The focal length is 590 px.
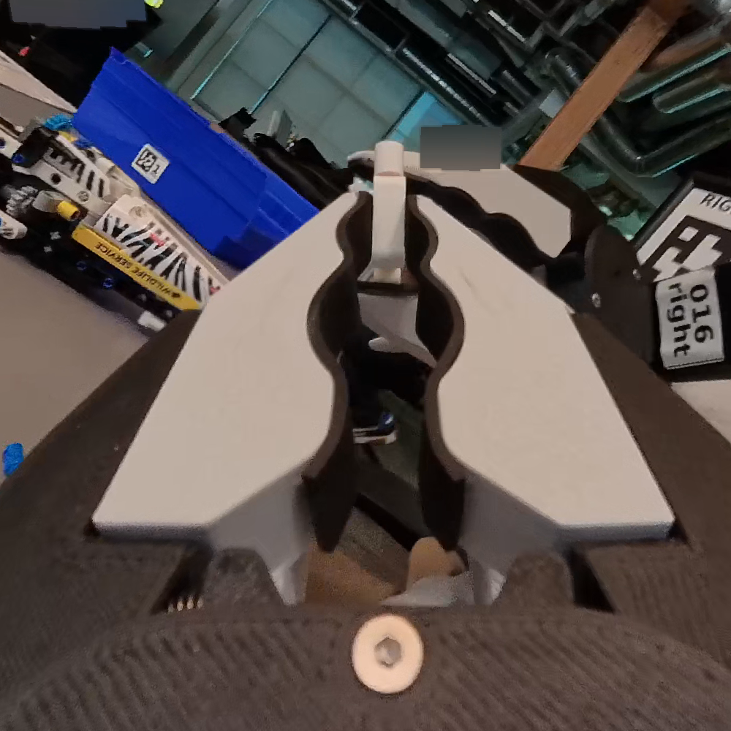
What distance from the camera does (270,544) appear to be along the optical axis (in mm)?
73

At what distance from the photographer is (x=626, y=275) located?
243 mm

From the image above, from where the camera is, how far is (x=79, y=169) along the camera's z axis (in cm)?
29.0

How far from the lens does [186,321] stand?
0.095 meters

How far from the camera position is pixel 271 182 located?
79.7 cm

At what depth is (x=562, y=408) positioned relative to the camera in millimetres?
79

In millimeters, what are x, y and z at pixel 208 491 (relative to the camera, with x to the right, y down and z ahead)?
(-17, 13, 72)

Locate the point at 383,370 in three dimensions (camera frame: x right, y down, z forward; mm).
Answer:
(15, -1, 427)

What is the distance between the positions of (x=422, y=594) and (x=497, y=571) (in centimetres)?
23.1

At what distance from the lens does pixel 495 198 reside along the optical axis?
18.9 cm

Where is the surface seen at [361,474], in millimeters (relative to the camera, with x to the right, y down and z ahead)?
(-1, 79, 490)

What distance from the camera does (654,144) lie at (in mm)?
3980

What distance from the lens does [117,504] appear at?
0.072 metres
